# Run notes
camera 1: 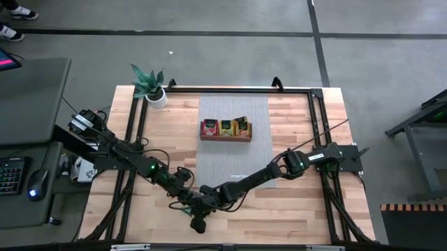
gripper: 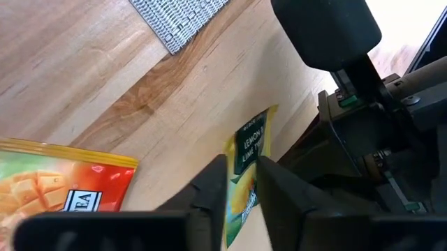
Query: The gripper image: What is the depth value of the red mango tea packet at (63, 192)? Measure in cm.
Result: 8.0
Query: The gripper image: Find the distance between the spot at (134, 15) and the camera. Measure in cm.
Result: 8.2
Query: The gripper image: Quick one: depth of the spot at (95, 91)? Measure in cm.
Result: 8.0
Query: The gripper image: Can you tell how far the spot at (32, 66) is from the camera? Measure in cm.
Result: 6.9
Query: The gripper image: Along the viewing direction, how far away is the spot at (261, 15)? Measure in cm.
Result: 11.4
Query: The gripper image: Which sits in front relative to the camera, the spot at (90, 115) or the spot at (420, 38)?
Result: spot at (90, 115)
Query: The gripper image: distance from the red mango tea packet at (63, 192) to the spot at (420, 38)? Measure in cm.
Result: 34.2
